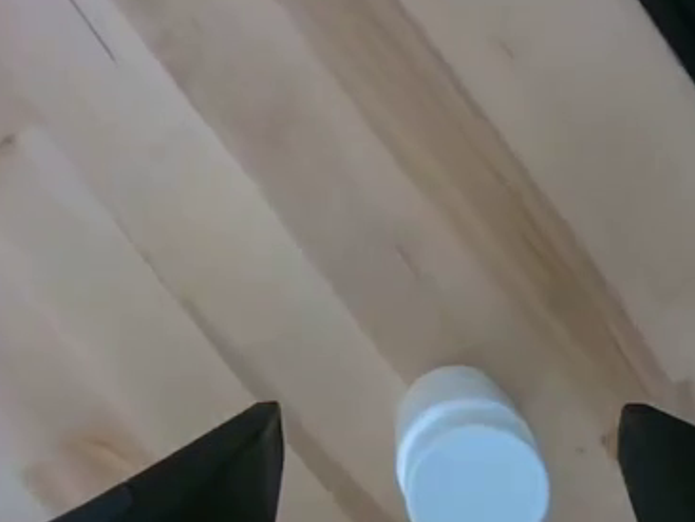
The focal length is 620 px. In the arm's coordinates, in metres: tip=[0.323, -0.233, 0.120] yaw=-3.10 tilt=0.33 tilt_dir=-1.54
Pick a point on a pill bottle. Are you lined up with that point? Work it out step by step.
Pill bottle: pixel (471, 464)
Going straight down, the gripper lands at: (423, 364)
Offset right in the image ≈ 0.008 m
Offset up in the image ≈ -0.017 m
Image right, in the arm's axes = (cos(yaw), sin(yaw)) = (cos(-3.10), sin(-3.10)) = (-0.999, -0.042)
Image up, in the arm's axes = (-sin(yaw), cos(yaw)) = (0.042, -0.999)
Move = offset right × image right + offset up × image up = 0.008 × (-0.999, -0.042) + (-0.017) × (0.042, -0.999) = (-0.009, 0.017) m
Target = tip + move = (0.323, -0.233) + (-0.009, 0.017) = (0.314, -0.216) m
Distance to move = √((-0.009)² + 0.017²) = 0.019 m
Lined up (within 0.02 m)? 0.019 < 0.02, so yes
